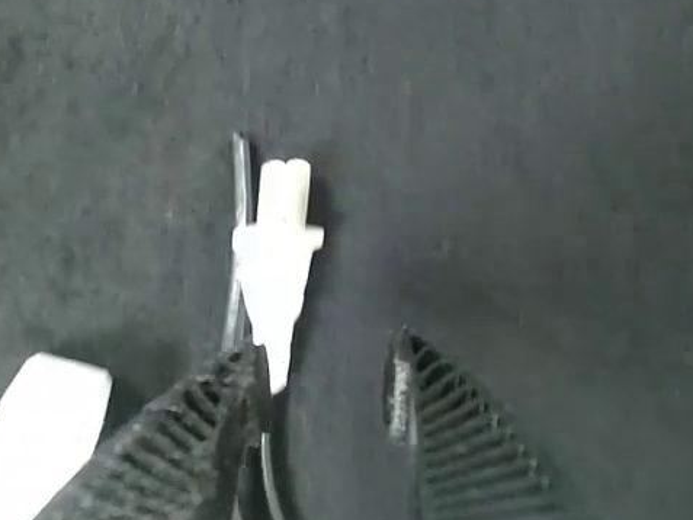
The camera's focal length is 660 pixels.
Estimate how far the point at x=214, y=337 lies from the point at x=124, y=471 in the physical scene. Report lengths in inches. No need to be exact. approximately 3in
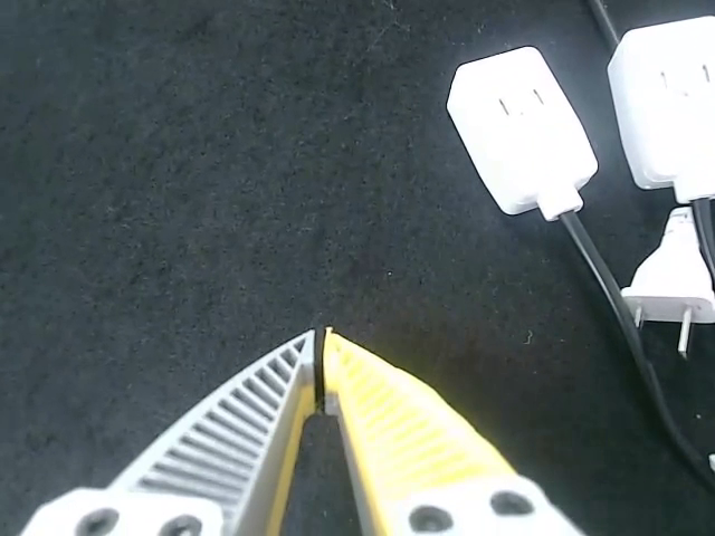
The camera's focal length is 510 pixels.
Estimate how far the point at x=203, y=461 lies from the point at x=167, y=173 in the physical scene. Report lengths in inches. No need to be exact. approximately 5in
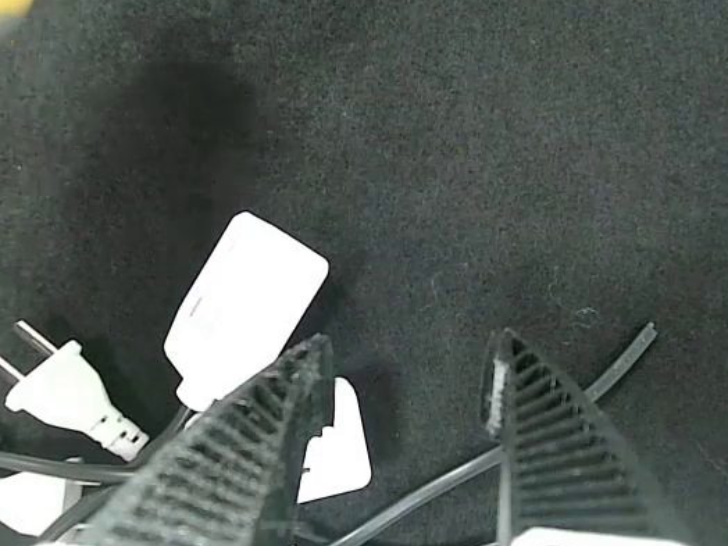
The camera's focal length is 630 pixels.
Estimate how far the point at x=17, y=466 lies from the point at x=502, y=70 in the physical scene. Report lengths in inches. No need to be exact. approximately 8in
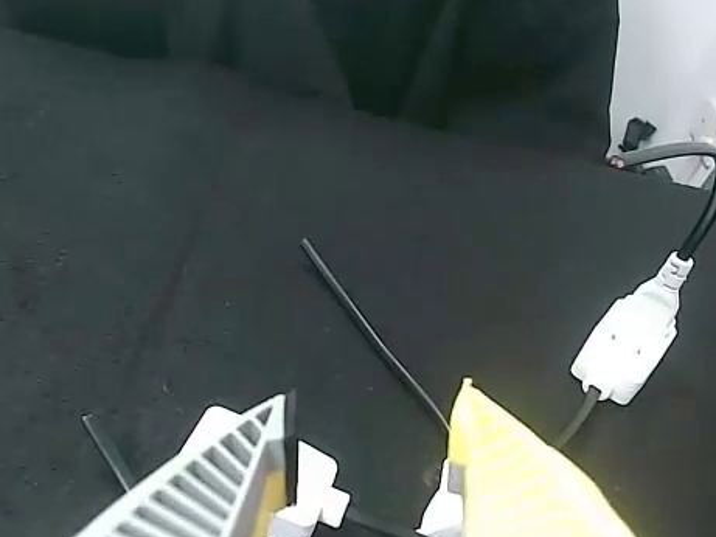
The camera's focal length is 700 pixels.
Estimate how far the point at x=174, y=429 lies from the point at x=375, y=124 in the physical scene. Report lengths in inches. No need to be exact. approximately 10in
